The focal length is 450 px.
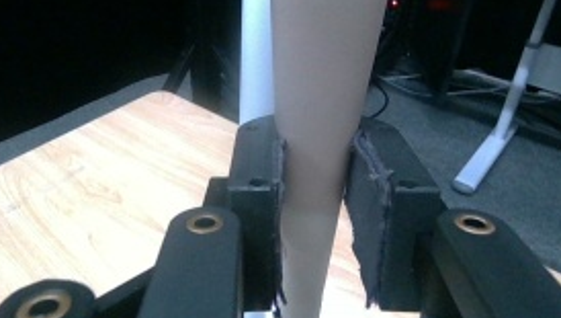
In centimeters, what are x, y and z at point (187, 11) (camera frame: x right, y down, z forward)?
(-28.7, -45.5, 134.2)

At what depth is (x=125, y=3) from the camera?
1.295 meters

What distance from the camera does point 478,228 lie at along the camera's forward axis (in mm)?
71

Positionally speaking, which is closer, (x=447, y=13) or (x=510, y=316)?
(x=510, y=316)

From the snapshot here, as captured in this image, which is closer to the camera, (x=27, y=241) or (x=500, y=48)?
(x=27, y=241)

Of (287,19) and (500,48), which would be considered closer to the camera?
(287,19)

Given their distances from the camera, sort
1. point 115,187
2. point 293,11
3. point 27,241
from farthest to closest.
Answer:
point 115,187, point 27,241, point 293,11

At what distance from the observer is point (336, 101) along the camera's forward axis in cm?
8.4

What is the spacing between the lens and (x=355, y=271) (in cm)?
42.0

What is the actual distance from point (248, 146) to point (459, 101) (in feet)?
6.474

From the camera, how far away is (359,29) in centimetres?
7.5

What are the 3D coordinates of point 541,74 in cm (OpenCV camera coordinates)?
(86.4, -27.9, 147.4)

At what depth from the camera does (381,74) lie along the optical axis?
2058 millimetres

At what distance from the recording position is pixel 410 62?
2103mm

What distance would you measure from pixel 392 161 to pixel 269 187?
0.024 metres

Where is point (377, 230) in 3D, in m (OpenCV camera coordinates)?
(0.017, 0.013, 0.080)

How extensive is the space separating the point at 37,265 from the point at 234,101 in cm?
121.7

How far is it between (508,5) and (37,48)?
1722 millimetres

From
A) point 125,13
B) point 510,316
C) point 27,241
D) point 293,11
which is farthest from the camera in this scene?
point 125,13

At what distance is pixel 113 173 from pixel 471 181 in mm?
1196

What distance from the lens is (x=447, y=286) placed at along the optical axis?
2.82 inches

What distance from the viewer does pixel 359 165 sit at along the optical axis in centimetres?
9.0

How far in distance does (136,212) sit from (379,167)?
16.85 inches
